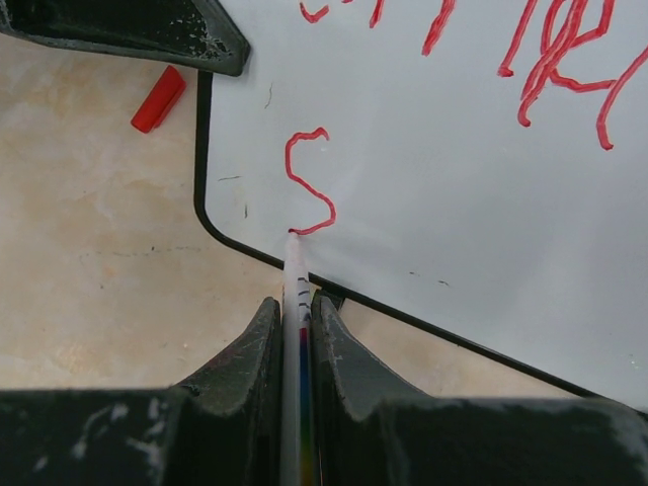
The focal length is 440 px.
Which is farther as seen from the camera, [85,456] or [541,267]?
[541,267]

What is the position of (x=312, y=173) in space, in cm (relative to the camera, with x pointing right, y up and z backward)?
(-0.5, 2.8, -17.6)

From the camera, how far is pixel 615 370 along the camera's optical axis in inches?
7.33

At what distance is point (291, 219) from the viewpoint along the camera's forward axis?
0.637 feet

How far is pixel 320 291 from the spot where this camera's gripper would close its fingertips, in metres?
0.062

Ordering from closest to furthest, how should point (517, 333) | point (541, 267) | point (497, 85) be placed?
point (497, 85), point (541, 267), point (517, 333)

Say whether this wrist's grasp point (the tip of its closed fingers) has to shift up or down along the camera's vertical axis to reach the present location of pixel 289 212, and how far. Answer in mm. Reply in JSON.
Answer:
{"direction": "up", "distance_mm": 35}

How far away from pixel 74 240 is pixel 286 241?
131mm

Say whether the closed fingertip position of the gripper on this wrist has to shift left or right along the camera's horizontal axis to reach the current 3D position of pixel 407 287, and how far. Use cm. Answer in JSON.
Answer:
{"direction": "right", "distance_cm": 4.5}

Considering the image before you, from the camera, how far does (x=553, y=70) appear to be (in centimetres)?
12.8

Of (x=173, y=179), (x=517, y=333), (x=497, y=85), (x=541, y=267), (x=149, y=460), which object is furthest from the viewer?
(x=173, y=179)

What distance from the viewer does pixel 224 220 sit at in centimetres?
20.8

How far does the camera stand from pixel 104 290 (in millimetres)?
237

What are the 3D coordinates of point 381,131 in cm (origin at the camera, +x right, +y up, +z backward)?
(2.0, 4.0, -15.6)

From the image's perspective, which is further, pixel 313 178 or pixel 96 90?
pixel 96 90

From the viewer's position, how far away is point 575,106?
132 mm

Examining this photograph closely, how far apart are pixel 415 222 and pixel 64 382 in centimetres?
19.9

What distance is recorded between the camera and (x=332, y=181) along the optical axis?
6.90 inches

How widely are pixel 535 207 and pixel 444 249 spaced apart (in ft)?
0.123

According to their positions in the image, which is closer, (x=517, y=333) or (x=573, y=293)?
(x=573, y=293)

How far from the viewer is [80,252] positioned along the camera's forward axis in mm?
242

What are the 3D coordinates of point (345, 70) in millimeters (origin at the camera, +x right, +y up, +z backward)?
(7, 58, -147)

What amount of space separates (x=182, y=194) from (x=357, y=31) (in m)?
0.149

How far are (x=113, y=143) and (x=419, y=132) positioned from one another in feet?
0.623

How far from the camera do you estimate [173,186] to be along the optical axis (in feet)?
0.822

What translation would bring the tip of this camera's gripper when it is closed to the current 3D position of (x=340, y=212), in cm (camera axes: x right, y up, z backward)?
(1.4, 3.4, -3.4)

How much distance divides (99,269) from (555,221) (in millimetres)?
224
